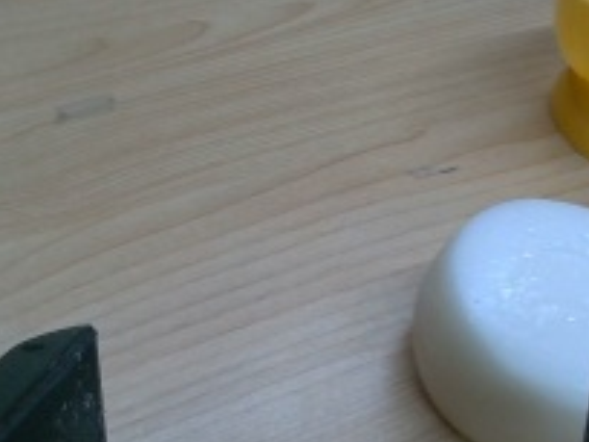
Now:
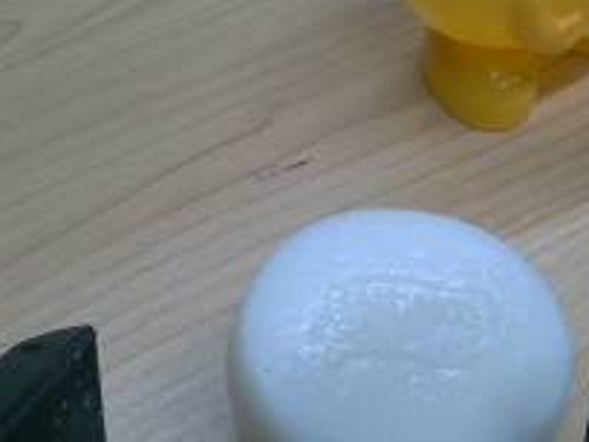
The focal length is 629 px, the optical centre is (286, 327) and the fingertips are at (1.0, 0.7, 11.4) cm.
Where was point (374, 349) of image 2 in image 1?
[560, 298]
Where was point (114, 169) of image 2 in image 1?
[292, 151]
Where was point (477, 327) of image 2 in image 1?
out of view
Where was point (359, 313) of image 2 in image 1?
[546, 271]
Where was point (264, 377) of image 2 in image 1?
[473, 306]
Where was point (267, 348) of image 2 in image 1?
[474, 285]
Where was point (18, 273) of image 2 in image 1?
[215, 221]
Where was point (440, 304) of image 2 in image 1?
out of view
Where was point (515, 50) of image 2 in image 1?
out of view
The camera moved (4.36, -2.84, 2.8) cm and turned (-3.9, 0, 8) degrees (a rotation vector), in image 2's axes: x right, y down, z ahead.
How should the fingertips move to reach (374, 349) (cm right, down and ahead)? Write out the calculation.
Same point in image 1: (560, 298)
Lens distortion: small
Corrected for the turn = (560, 298) rotated by (3.9, 0, -8) degrees = (552, 217)
Shift in x = 552 − 374 = 178 px
Pixels from centre = 552 − 286 = 266 px
Depth = (focal length × move right − pixels from centre × move ahead) ÷ shift = (629 × 4.36 − 266 × 2.8) ÷ 178 = (2742.44 − 744.8) ÷ 178 = 1997.64 ÷ 178 = 11.2 cm
Right of the camera = (x − centre x) × depth ÷ focal length = (374 − 286) × 11.2 ÷ 629 = 1.6 cm
Down from the camera = (y − centre y) × depth ÷ focal length = (349 − 327) × 11.2 ÷ 629 = 0.4 cm
Offset = (right, down, depth) − fingertips = (1.6, 0.4, 11.2) − (1.0, 0.7, 11.4) = (0.6, -0.3, -0.2) cm
Would closing now pinch that exact spot? yes
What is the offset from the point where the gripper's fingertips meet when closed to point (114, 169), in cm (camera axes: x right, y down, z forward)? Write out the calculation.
Same point in image 1: (292, 151)
Lens distortion: small
Corrected for the turn = (292, 151) rotated by (3.9, 0, -8) degrees = (264, 105)
Shift in x = 264 − 114 = 150 px
Pixels from centre = 264 − 286 = -22 px
Depth = (focal length × move right − pixels from centre × move ahead) ÷ shift = (629 × 4.36 − (-22) × 2.8) ÷ 150 = (2742.44 − (-61.6)) ÷ 150 = 2804.04 ÷ 150 = 18.7 cm
Right of the camera = (x − centre x) × depth ÷ focal length = (114 − 286) × 18.7 ÷ 629 = -5.1 cm
Down from the camera = (y − centre y) × depth ÷ focal length = (169 − 327) × 18.7 ÷ 629 = -4.7 cm
Offset = (right, down, depth) − fingertips = (-5.1, -4.7, 18.7) − (1.0, 0.7, 11.4) = (-6.1, -5.4, 7.3) cm
Would closing now pinch that exact spot? no
